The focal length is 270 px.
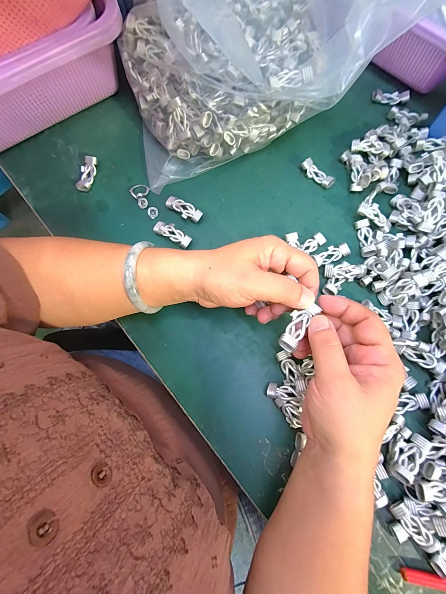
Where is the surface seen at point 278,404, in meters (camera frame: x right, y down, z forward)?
(0.054, 0.105, 0.259)

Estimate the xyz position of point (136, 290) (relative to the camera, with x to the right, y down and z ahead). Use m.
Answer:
(-0.076, -0.006, 0.232)

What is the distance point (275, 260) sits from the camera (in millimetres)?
216

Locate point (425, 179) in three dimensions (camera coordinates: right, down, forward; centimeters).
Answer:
(23.4, -13.6, 30.7)

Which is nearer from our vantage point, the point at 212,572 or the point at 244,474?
the point at 212,572

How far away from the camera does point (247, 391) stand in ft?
0.893

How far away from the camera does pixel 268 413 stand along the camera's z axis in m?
0.266

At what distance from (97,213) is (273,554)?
14.80 inches

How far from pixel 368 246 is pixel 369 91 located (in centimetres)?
23.7

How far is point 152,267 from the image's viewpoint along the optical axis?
230 mm

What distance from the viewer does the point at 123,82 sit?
355mm

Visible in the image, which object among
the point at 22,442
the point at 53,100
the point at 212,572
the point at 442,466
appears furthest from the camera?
the point at 53,100

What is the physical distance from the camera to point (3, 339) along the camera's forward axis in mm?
196

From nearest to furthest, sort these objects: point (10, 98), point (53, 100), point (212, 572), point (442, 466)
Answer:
point (212, 572), point (442, 466), point (10, 98), point (53, 100)

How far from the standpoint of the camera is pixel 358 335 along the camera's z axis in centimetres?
19.8

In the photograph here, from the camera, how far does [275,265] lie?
0.715 feet

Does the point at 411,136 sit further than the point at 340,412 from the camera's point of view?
Yes

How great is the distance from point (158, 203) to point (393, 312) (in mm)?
294

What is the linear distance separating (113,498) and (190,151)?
1.129 feet

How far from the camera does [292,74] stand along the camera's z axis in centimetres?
26.1

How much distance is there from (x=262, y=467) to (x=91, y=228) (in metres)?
0.320

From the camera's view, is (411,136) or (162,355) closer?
(162,355)

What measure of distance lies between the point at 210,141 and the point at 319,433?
1.028 ft
